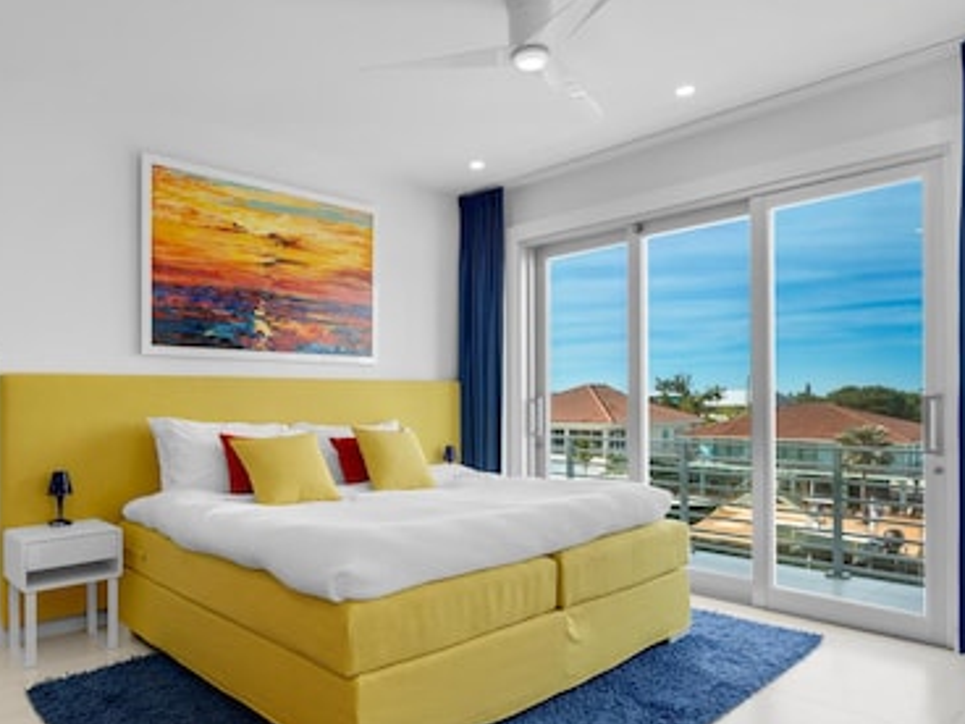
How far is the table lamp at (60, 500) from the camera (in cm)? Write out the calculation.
Opposite edges: (60, 468), (60, 526)
Physical span ≈ 26.6 cm
Span in the image = 526 - 468 = 58 px
Focal length ≈ 700 px
Depth = focal length · physical span / span in the image = 700 · 26.6 / 58 = 321.0 cm
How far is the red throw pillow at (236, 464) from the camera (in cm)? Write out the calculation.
Opposite edges: (232, 433), (241, 494)
Physical span ≈ 30.3 cm
Span in the image = √((241 - 232)² + (494 - 433)²) = 62 px
Depth = focal length · physical span / span in the image = 700 · 30.3 / 62 = 342.1 cm
